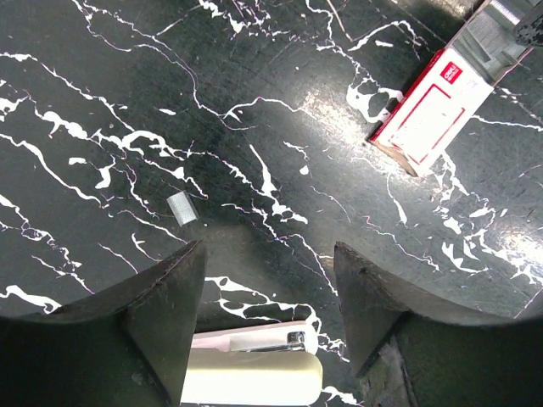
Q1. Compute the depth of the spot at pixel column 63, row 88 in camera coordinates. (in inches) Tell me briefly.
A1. Looks like 8.1 inches.

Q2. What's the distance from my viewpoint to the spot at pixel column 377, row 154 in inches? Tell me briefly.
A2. Depth: 8.6 inches.

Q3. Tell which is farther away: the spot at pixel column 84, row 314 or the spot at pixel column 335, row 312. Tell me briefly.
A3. The spot at pixel column 335, row 312 is further away.

